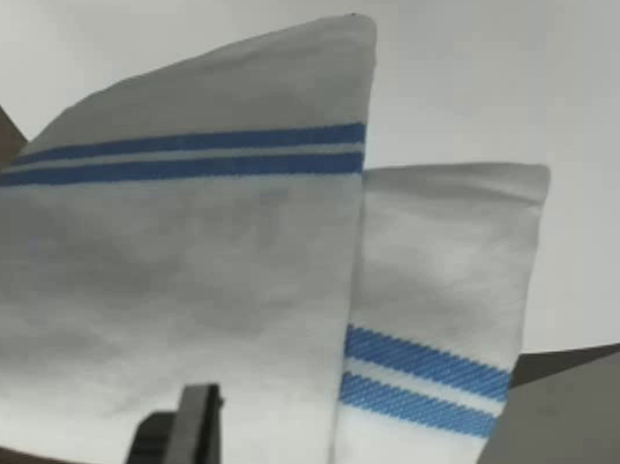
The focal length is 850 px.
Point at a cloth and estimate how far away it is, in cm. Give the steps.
Position in the image: (449, 239)
Endpoints: (350, 317), (521, 338)
Span in pixels = sqrt((521 - 350)**2 + (338 - 317)**2) = 172 px
True span ~ 5.1 cm
Distance = focal length * true span / span in pixels = 850 * 5.1 / 172 = 25.2 cm
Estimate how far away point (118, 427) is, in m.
0.262
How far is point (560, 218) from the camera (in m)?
0.730
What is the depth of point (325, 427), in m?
0.251
